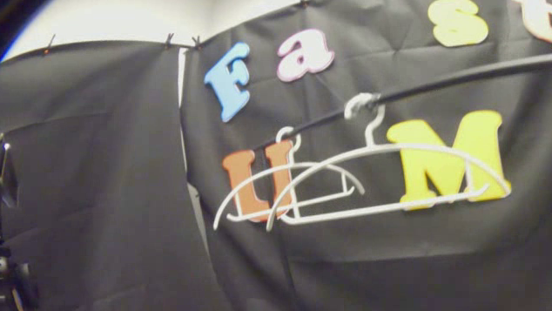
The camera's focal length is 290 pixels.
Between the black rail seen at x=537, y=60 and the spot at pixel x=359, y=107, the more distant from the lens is the spot at pixel x=359, y=107.
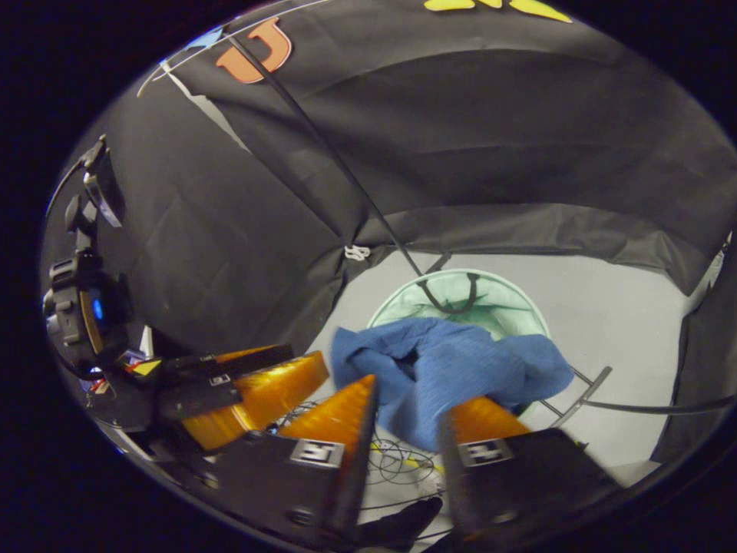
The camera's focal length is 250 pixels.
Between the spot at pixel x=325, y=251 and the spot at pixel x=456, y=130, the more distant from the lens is the spot at pixel x=325, y=251.
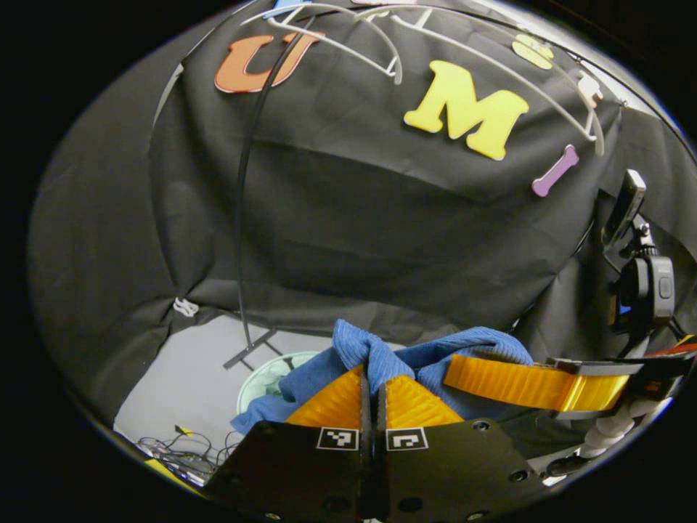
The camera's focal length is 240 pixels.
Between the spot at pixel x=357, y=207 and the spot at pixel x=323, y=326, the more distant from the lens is the spot at pixel x=323, y=326.
